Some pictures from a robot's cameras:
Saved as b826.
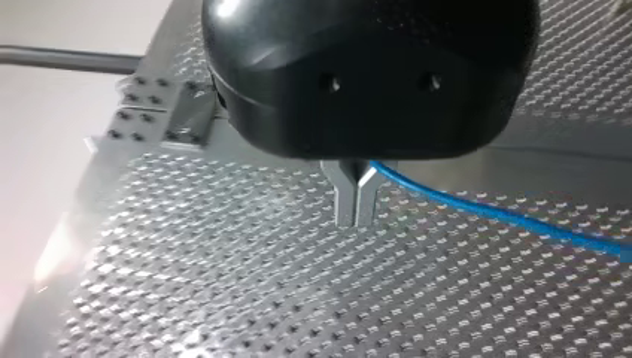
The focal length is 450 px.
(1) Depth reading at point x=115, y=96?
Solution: 0.616 m
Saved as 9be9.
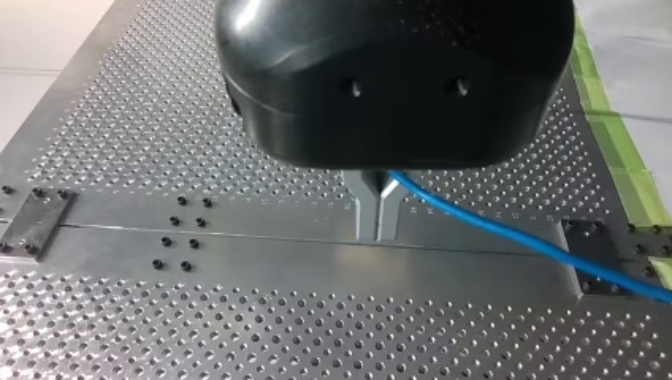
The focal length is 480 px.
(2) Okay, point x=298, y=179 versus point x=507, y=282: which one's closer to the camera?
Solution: Point x=507, y=282
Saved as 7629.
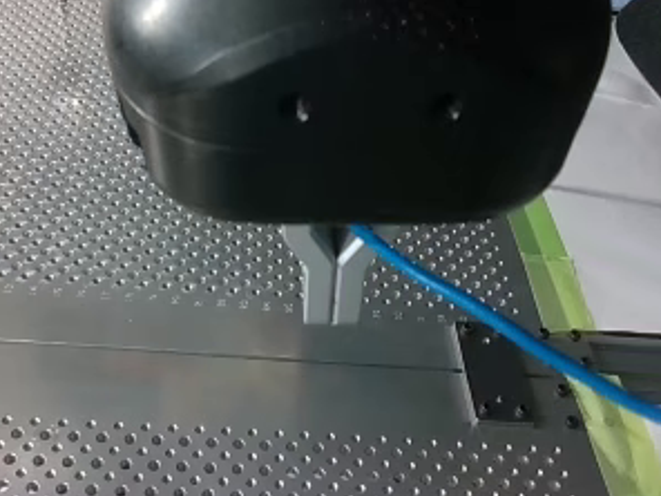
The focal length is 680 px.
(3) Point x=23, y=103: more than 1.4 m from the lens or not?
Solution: No
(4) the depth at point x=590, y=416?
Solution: 0.571 m
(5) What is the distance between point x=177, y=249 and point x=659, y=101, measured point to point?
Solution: 0.738 m
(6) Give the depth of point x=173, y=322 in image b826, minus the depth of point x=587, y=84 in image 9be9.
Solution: -0.317 m
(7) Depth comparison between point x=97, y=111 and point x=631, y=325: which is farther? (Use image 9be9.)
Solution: Point x=97, y=111
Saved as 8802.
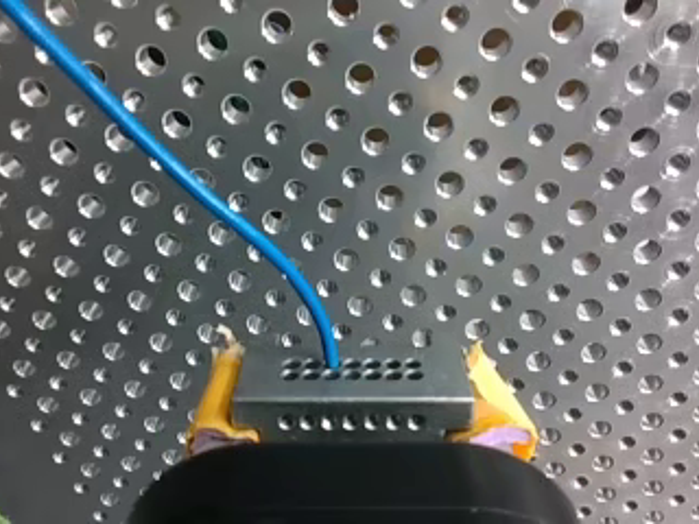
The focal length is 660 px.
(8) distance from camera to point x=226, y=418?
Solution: 0.114 m
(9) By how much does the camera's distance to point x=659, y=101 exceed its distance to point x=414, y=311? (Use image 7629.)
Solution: 0.378 m
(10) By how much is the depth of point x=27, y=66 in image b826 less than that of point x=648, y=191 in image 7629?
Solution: 0.150 m
